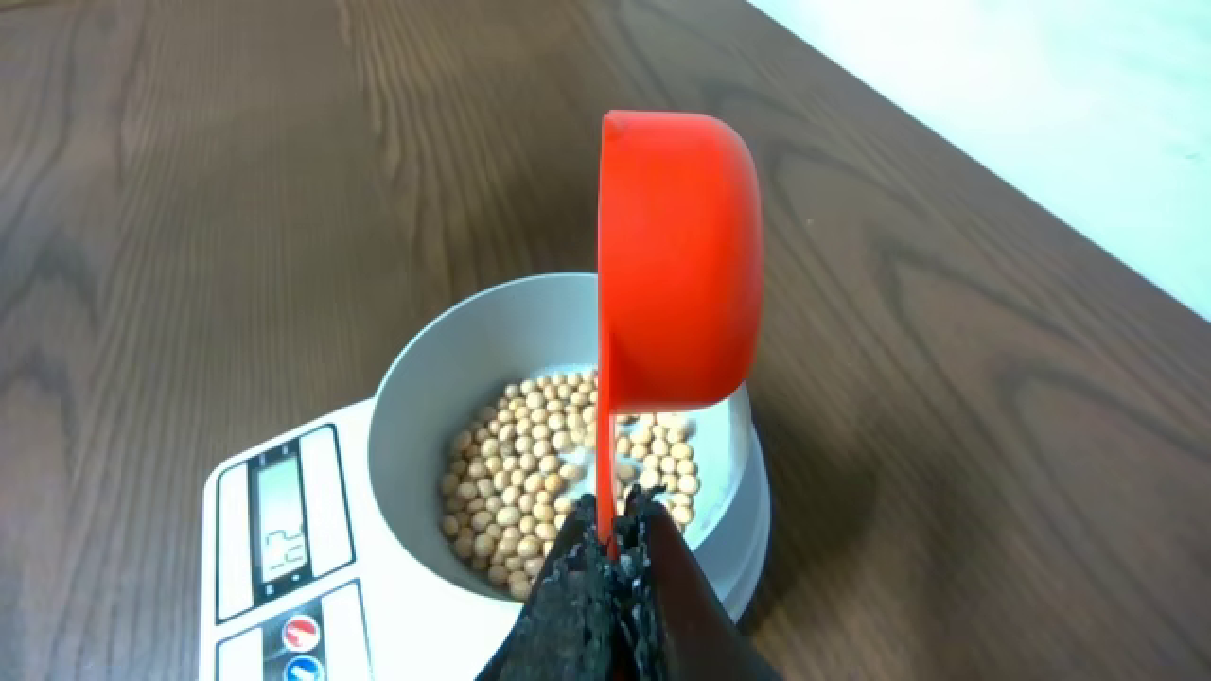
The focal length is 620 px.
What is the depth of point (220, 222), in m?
0.406
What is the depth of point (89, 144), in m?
0.483
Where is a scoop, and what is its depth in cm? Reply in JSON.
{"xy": [678, 199], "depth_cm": 11.0}
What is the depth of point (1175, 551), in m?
0.233
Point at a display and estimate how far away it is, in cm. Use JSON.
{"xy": [279, 494], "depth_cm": 25.4}
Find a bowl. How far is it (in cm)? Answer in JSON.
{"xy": [515, 333], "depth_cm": 23.7}
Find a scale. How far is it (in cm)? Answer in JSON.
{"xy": [330, 608], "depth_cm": 22.2}
